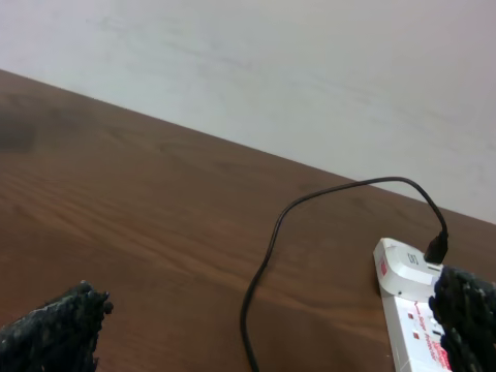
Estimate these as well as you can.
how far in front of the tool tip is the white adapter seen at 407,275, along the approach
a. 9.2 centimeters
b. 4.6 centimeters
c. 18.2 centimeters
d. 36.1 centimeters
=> c
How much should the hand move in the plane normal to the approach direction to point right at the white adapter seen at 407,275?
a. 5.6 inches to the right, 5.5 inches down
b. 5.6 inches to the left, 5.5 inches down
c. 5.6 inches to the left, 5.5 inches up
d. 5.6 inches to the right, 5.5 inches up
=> a
